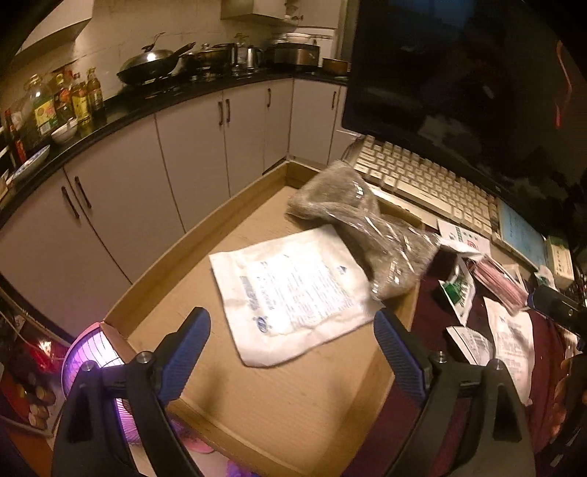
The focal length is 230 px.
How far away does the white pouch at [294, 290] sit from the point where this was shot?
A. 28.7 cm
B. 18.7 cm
B
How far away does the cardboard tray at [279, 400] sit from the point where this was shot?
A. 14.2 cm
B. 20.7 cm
A
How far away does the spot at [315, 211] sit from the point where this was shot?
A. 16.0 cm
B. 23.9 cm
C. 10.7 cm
B
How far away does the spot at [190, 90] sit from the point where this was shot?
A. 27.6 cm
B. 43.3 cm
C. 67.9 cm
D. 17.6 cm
C
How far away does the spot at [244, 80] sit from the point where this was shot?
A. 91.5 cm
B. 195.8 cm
A
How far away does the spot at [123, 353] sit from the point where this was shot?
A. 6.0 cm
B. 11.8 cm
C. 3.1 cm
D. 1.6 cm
B
